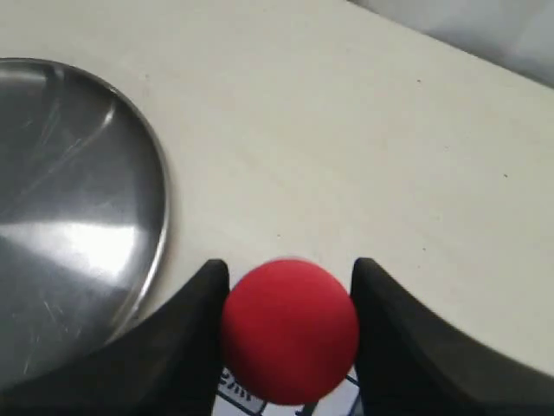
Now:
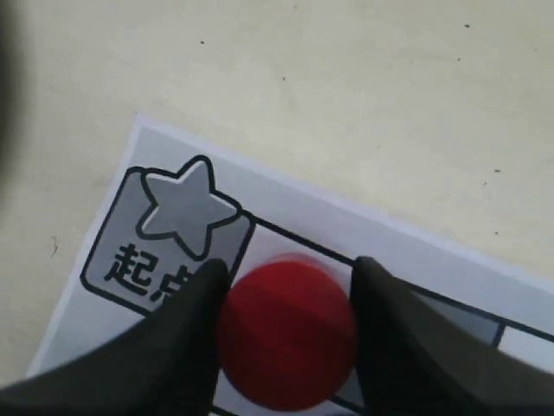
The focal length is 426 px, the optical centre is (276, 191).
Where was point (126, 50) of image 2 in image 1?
[235, 234]
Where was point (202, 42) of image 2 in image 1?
[278, 236]
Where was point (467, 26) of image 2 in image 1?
[424, 250]
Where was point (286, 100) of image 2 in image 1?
hidden
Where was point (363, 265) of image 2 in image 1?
on the gripper
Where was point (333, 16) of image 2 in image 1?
[352, 233]
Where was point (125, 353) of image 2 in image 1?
on the gripper
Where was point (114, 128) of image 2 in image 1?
hidden
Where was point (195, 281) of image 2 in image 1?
on the gripper
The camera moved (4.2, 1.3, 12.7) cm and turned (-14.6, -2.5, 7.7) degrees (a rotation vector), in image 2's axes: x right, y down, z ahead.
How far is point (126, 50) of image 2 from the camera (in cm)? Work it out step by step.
Same point in image 1: (235, 234)
Lens distortion: small
Without the rotation = (235, 234) rotated by (14.6, 2.5, -7.7) degrees = (252, 129)
Shift in x = 252 - 126 = 126 px
Pixels from centre = 252 - 276 = -24 px
Depth = (focal length · move right - pixels from centre · move ahead) / shift = (426 · 4.2 - (-24) · 12.7) / 126 = (1789.2 - (-304.8)) / 126 = 2094 / 126 = 16.6 cm
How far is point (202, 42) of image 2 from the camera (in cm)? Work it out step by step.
Same point in image 1: (278, 236)
Lens distortion: small
Without the rotation = (278, 236) rotated by (14.6, 2.5, -7.7) degrees = (295, 125)
Shift in x = 295 - 202 = 93 px
Pixels from centre = 295 - 276 = 19 px
Depth = (focal length · move right - pixels from centre · move ahead) / shift = (426 · 4.2 - 19 · 12.7) / 93 = (1789.2 - 241.3) / 93 = 1547.9 / 93 = 16.6 cm
